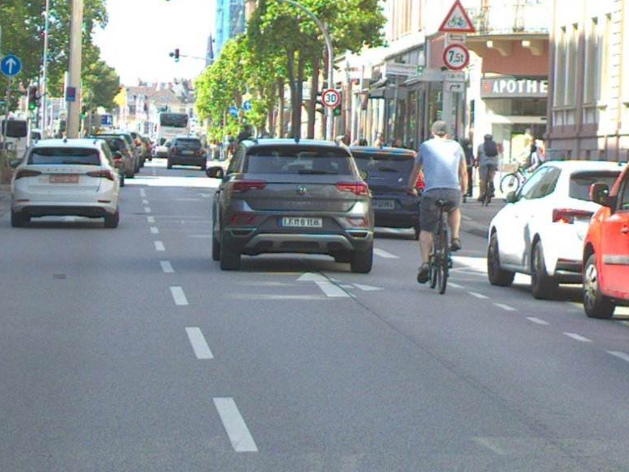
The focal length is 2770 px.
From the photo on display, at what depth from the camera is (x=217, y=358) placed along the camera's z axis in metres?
19.7

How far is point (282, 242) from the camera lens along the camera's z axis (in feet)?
103

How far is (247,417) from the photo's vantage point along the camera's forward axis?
15581 mm

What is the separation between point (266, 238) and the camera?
31.4m

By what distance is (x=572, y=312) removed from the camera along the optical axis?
86.6 feet

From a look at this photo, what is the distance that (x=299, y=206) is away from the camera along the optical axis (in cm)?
3129
